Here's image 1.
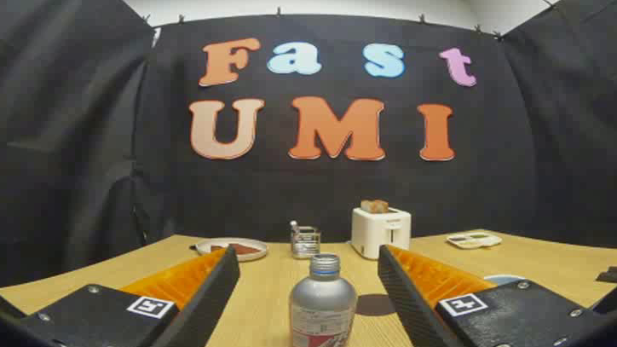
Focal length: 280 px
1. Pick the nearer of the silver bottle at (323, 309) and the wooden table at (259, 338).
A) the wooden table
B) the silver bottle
B)
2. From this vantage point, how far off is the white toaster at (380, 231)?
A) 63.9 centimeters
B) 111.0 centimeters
A)
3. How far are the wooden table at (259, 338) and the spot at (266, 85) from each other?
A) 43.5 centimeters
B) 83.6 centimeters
B)
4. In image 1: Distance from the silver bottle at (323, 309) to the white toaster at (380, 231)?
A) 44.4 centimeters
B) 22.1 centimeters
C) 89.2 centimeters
A)
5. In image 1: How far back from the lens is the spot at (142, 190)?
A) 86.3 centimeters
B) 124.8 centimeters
A)
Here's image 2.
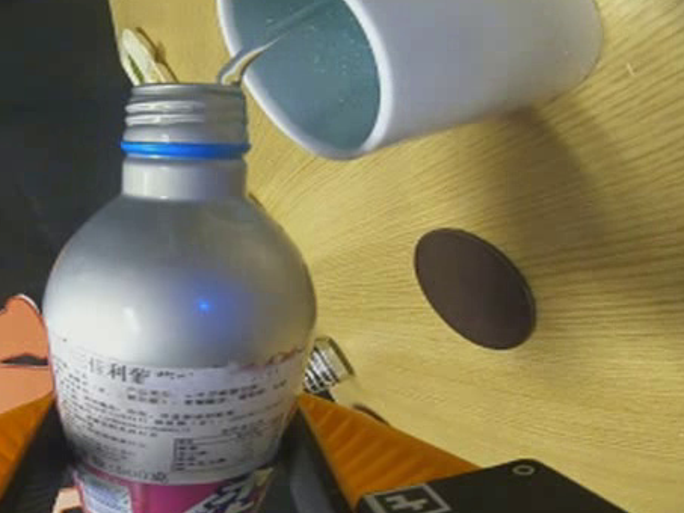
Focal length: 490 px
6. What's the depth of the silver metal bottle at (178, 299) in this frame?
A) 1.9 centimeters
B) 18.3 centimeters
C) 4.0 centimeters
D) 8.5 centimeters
D)
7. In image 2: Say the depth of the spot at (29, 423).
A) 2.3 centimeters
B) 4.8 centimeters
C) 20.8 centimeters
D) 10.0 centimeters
D)
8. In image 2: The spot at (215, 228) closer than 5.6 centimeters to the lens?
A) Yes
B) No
B)
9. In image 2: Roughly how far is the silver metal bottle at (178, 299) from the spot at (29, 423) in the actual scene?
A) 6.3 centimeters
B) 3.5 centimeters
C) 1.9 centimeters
A)
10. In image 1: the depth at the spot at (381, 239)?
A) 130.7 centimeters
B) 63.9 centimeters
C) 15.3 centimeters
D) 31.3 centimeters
B)
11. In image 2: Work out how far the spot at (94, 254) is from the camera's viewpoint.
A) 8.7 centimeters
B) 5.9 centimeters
A)
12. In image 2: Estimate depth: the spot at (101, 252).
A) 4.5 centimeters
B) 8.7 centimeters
B)
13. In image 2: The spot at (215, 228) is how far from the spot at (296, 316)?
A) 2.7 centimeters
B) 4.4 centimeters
A)
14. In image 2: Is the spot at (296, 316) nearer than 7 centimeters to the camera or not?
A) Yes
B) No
B)
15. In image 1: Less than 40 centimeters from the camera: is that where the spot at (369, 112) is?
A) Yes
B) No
B)
